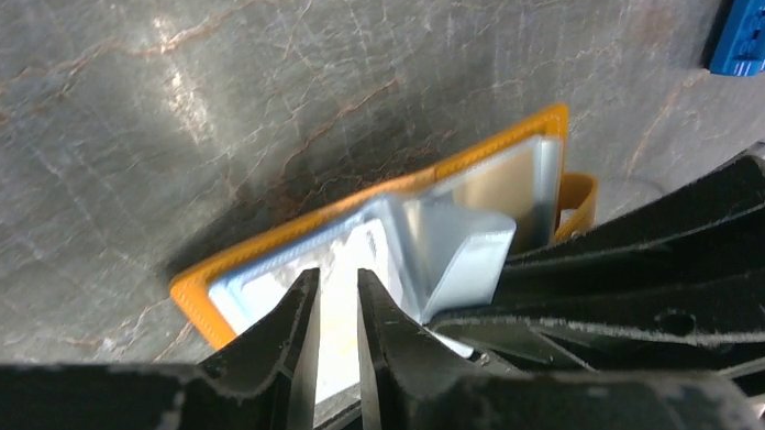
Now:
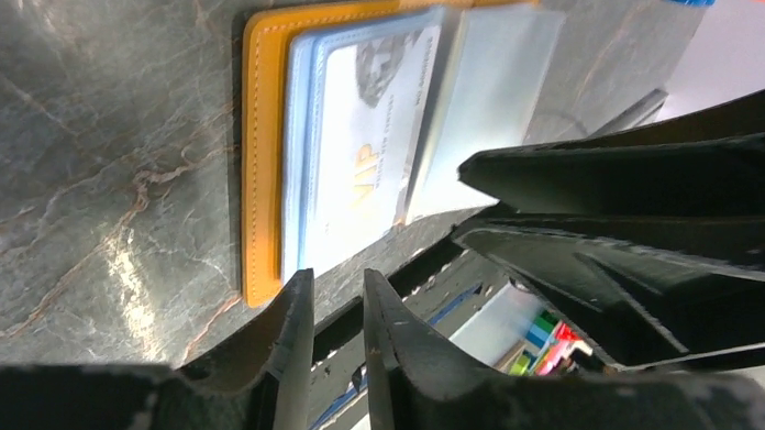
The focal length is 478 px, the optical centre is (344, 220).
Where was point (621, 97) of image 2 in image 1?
[695, 163]
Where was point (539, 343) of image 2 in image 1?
hidden
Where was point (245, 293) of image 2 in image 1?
hidden
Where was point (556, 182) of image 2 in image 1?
[529, 284]
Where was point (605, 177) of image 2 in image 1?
[569, 281]
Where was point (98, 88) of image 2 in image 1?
[167, 246]
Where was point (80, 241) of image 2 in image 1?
[160, 341]
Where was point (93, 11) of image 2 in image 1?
[163, 204]
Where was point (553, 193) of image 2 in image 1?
[529, 293]
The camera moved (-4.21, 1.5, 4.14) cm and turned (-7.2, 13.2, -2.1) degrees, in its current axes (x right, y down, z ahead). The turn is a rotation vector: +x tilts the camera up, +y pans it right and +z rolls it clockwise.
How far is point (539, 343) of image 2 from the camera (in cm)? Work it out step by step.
Same point in image 1: hidden, so can't triangulate
Estimated depth ≈ 79.8 cm
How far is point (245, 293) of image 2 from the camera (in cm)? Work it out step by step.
Same point in image 1: hidden, so can't triangulate
Estimated depth ≈ 17.2 cm
